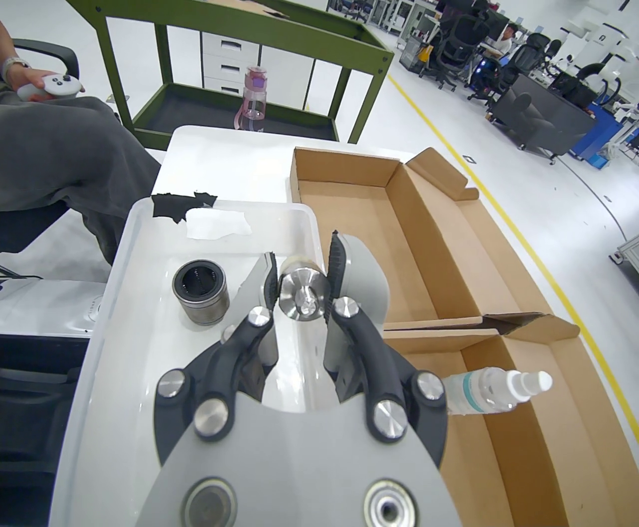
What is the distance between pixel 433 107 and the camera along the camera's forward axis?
2.833 metres

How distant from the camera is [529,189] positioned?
217.1 cm

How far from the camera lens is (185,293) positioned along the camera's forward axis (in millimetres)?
236

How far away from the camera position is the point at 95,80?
1.557m

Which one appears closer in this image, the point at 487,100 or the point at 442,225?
the point at 442,225

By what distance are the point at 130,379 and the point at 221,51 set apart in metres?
1.911

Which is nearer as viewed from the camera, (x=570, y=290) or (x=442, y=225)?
(x=442, y=225)

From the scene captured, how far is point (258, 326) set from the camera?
0.085 metres

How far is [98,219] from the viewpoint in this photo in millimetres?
486

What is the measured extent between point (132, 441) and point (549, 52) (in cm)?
461.2

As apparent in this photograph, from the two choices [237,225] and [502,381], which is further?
[237,225]

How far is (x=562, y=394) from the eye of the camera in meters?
0.307

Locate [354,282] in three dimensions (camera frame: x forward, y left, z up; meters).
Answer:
(0.104, -0.017, -0.013)

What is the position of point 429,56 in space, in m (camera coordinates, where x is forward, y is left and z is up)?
(3.359, -1.719, 2.925)

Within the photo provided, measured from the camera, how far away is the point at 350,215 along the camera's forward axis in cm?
44.1

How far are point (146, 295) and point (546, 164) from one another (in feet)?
13.857

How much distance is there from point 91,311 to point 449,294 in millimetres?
665
